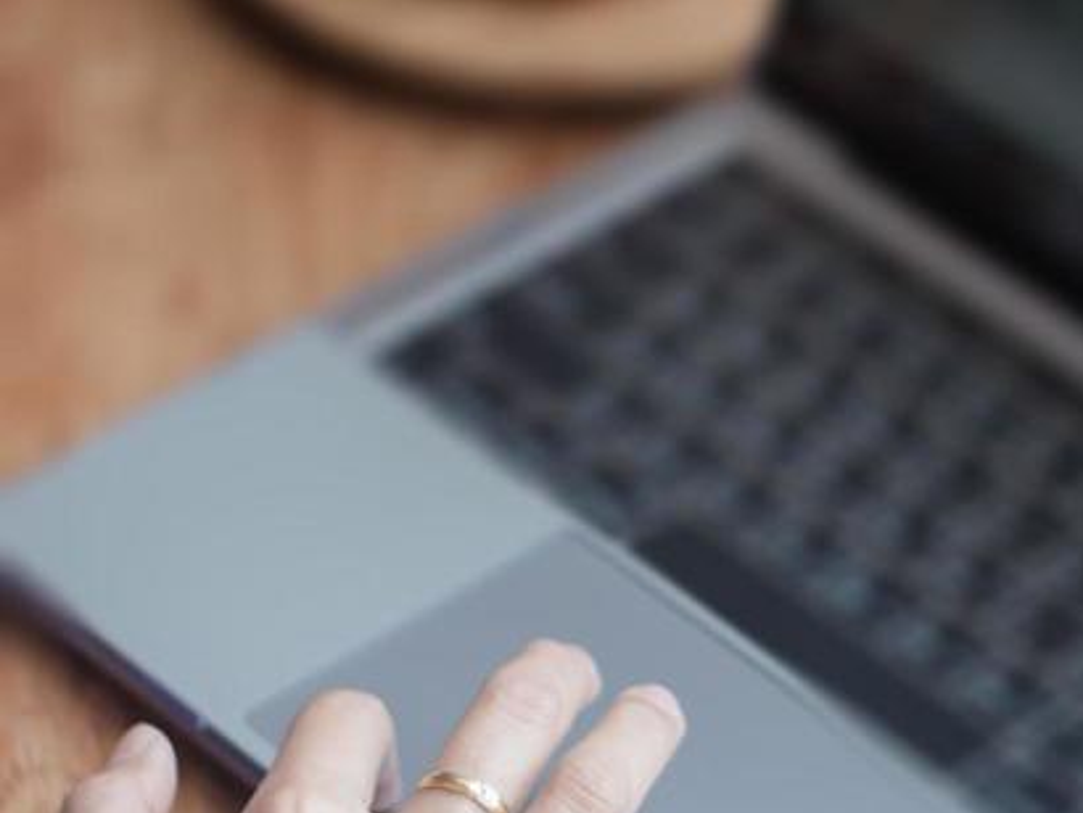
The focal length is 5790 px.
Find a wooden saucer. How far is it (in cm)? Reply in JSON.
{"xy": [468, 25], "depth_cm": 131.0}
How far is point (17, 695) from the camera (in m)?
0.748
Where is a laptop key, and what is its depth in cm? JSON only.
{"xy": [806, 642], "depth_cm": 105.5}
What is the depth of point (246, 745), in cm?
72.9
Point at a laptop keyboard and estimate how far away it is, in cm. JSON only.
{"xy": [1002, 582], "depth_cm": 120.3}
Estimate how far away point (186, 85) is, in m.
1.315
